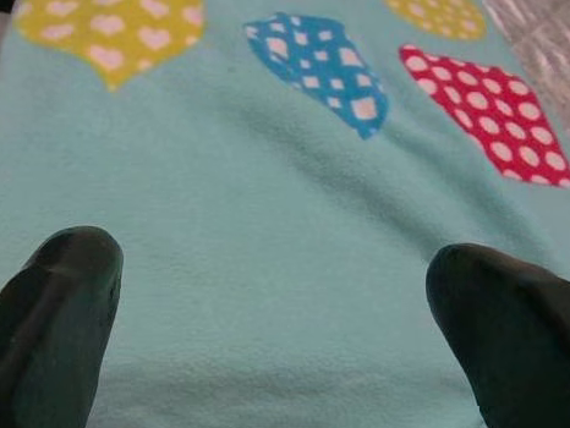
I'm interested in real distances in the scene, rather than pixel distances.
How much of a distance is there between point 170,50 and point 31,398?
1.010ft

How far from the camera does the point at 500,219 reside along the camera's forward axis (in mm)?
336

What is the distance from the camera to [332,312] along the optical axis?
0.25m

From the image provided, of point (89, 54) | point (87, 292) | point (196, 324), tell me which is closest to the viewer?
point (87, 292)

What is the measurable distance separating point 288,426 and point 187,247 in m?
0.10

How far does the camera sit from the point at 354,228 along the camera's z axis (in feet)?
0.98

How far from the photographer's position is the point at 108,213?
0.801 ft

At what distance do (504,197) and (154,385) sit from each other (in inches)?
10.28

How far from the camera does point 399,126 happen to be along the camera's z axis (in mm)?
383

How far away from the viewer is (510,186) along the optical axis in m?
0.39

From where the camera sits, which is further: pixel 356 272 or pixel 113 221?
pixel 356 272

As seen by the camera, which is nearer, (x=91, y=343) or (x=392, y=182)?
(x=91, y=343)

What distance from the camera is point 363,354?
24.1 centimetres

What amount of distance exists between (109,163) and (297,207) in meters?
0.11

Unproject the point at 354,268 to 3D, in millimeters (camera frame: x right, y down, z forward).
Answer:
(38, 30, 276)

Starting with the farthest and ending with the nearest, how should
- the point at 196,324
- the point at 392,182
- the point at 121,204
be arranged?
the point at 392,182
the point at 121,204
the point at 196,324

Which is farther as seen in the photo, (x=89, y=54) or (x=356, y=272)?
(x=89, y=54)

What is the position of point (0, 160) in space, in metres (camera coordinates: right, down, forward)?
(-0.141, -0.027, 0.238)

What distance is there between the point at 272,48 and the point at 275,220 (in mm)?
166

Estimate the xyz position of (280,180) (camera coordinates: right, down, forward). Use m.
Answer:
(-0.003, -0.020, 0.302)

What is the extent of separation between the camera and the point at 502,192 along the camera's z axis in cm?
34.8

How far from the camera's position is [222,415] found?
0.21 metres

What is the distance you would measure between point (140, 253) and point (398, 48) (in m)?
0.33
